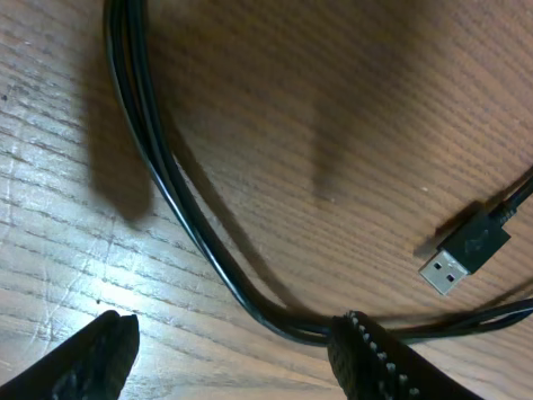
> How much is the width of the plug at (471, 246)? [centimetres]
About 1.6 cm across.
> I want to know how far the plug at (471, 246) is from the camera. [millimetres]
Maybe 135 mm.
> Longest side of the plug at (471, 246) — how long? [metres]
Approximately 0.033 m.
